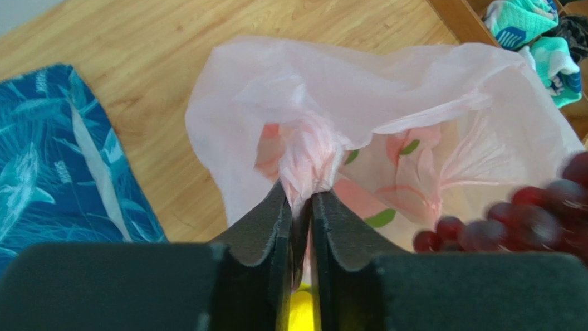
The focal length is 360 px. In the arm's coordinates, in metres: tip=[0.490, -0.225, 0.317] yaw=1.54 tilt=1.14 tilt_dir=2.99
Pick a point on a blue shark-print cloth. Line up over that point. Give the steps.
Blue shark-print cloth: at (40, 186)
Going straight down, the gripper lands at: (236, 208)
Error right in the picture ≈ -0.188 m
Error up in the picture ≈ 0.013 m
Picture right, in the arm's axes = (cos(yaw), sin(yaw)) = (cos(1.54), sin(1.54)) = (0.031, 1.000)
Picture up, in the arm's axes = (-sin(yaw), cos(yaw)) = (-1.000, 0.031)
Move = error right × picture right + error up × picture up = -0.188 × (0.031, 1.000) + 0.013 × (-1.000, 0.031) = (-0.019, -0.188) m
Target = tip + move = (0.490, -0.225) + (-0.019, -0.188) = (0.471, -0.413) m
Distance to move = √((-0.019)² + (-0.188)²) = 0.189 m
Lined up to begin with (within 0.02 m)? 0.189 ≥ 0.02, so no
